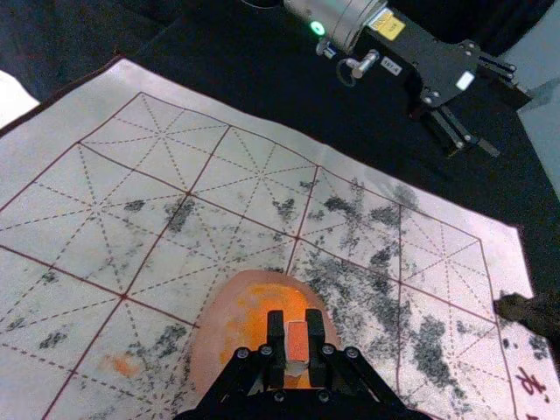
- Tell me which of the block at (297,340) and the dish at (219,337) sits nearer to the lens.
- the block
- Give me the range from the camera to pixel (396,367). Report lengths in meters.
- 0.250 m
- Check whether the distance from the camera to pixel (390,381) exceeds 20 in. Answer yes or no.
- no
